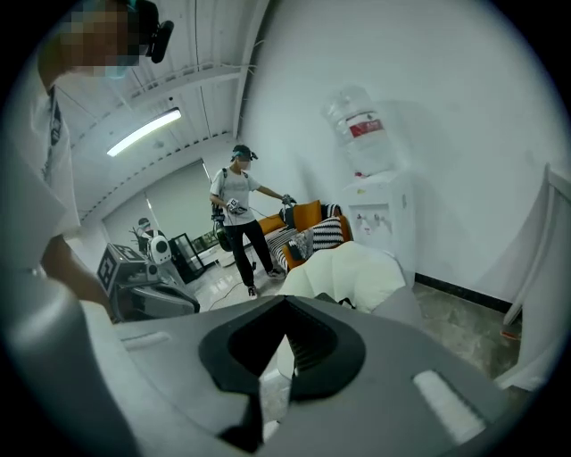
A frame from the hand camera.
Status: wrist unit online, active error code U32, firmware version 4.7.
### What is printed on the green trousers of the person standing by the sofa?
The trousers are black, not green.

### distance from camera to the spot at (358, 266)? Measure in feet.
2.1

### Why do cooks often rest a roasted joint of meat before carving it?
Resting helps the meat keep more of its juices when it is cut.

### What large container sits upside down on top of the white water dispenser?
Bottle

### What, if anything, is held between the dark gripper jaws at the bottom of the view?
The gripper doesn't appear to be holding anything.

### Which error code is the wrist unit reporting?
The wrist unit is reporting error code U32.

